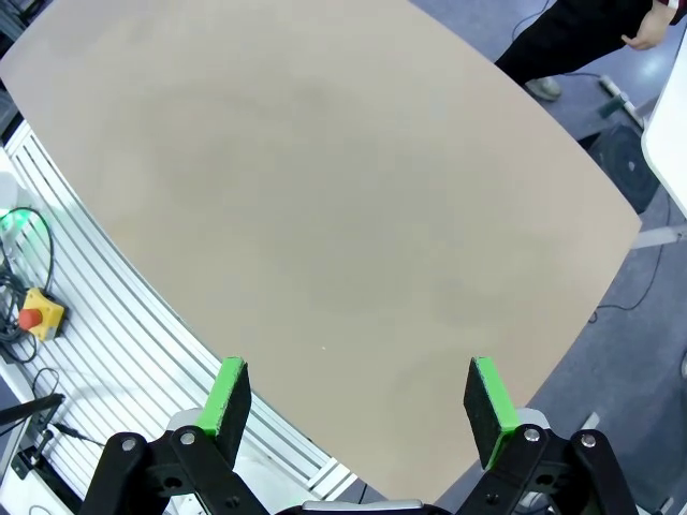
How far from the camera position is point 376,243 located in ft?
1.659

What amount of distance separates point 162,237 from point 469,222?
16.67 inches

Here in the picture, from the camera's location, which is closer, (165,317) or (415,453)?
(415,453)

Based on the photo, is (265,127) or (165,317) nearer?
(265,127)

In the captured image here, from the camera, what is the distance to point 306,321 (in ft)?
1.627

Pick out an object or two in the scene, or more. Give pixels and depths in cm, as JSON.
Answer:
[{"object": "table", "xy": [322, 193], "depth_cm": 50.9}, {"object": "rails", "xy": [118, 311], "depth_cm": 62.7}]

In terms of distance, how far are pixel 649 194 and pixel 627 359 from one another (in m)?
0.809

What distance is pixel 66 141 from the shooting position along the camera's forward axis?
507mm

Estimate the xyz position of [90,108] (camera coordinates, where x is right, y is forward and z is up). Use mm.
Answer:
(-422, 512, 260)

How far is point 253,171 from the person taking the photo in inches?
20.06

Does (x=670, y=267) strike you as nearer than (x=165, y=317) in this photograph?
No

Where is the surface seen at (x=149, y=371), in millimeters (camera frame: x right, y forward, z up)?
(-349, 619, -190)

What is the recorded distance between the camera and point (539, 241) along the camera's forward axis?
51.2cm

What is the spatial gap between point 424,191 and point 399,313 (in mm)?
167

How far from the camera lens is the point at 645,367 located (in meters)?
1.390

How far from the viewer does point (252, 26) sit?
0.528 m

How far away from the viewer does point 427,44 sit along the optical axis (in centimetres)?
53.3

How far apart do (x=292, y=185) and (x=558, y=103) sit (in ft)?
5.100
